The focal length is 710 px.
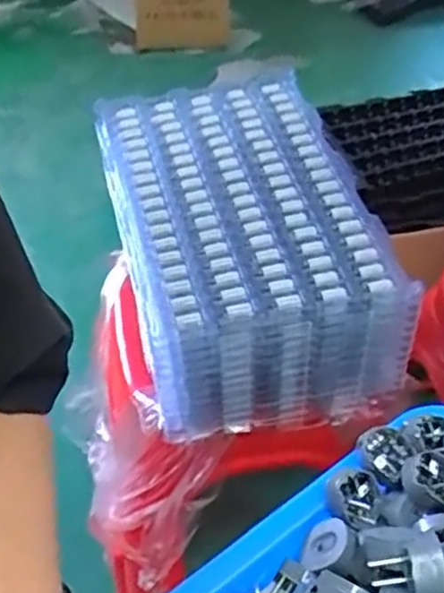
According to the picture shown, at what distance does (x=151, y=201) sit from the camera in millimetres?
722

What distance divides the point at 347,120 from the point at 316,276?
683mm

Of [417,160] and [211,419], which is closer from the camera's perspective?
[211,419]

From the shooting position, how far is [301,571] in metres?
0.331

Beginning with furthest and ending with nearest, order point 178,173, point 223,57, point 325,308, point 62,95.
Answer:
point 223,57
point 62,95
point 178,173
point 325,308

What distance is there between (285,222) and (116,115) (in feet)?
0.830

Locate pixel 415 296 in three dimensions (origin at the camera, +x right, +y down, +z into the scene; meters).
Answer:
(0.166, 0.000, 0.619)

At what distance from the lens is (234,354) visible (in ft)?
2.002

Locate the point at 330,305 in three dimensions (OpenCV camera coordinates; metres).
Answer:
(0.093, 0.008, 0.614)

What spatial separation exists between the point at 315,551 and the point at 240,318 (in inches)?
11.21

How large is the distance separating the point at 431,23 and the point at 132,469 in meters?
1.736

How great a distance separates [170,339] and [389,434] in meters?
0.263

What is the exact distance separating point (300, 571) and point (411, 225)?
0.889 metres

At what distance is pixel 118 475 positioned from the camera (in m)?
0.812

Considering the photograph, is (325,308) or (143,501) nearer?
(325,308)

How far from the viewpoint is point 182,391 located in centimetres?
65.2

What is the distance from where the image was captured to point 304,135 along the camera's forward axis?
770 mm

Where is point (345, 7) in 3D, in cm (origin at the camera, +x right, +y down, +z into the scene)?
(45.5, -106.7, 272.0)

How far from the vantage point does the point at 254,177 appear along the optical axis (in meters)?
0.737

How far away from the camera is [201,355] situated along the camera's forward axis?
607 mm

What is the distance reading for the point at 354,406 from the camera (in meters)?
0.719

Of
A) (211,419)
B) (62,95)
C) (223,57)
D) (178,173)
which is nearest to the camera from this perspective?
(211,419)
